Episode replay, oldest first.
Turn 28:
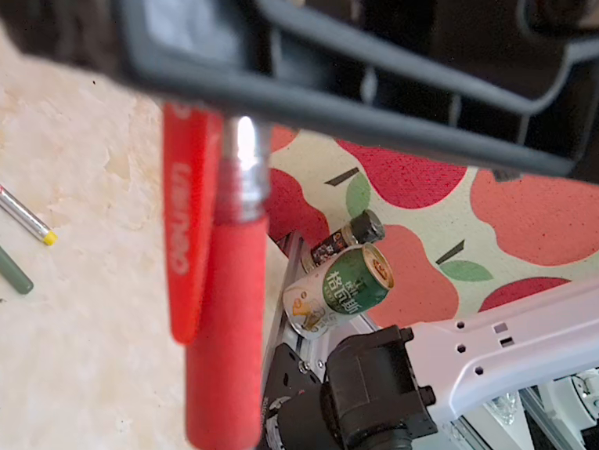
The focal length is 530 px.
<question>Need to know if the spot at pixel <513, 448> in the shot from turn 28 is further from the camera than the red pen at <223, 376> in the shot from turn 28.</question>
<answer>Yes</answer>
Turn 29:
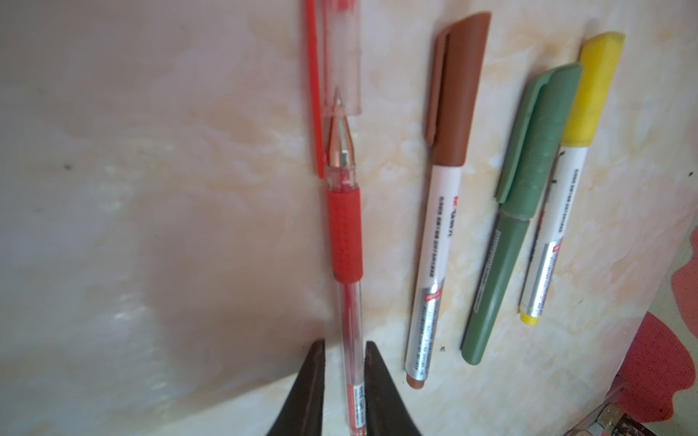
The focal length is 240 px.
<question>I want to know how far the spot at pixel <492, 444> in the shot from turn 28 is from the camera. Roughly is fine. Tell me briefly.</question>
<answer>I'd estimate 92 centimetres.</answer>
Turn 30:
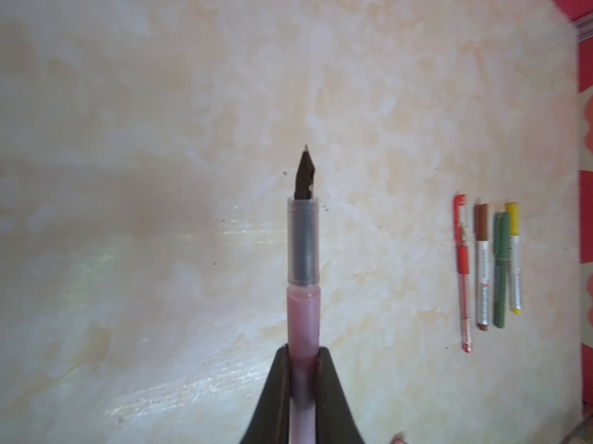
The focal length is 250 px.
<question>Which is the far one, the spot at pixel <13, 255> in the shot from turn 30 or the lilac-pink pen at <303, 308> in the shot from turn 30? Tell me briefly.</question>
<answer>Farther: the spot at pixel <13, 255> in the shot from turn 30</answer>
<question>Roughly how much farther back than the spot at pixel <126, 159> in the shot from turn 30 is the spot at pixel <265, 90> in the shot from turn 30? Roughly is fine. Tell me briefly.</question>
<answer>4 centimetres behind.</answer>
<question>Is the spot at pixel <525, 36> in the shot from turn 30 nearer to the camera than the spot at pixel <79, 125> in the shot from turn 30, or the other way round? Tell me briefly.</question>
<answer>The spot at pixel <79, 125> in the shot from turn 30.</answer>
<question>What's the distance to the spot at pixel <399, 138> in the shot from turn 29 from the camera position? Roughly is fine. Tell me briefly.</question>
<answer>8 centimetres.</answer>
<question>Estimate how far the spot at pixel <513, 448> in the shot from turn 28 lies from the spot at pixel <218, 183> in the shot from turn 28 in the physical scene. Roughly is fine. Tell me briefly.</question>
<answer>~100 centimetres</answer>
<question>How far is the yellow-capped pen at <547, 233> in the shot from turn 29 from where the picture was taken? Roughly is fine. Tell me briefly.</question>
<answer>It's about 13 centimetres away.</answer>
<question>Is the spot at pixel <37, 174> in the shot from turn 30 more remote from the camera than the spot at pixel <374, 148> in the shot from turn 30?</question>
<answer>No</answer>
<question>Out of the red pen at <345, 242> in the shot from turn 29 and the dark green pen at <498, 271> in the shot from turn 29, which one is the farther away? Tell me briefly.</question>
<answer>The dark green pen, I'd say.</answer>
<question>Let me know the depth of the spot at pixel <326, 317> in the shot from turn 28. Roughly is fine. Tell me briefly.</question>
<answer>Estimated at 59 centimetres.</answer>
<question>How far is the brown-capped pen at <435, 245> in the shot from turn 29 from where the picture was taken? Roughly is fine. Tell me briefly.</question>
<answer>That's 9 centimetres.</answer>
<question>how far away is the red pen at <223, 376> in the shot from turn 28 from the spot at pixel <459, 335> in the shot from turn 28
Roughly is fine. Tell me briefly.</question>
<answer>Roughly 37 centimetres.</answer>
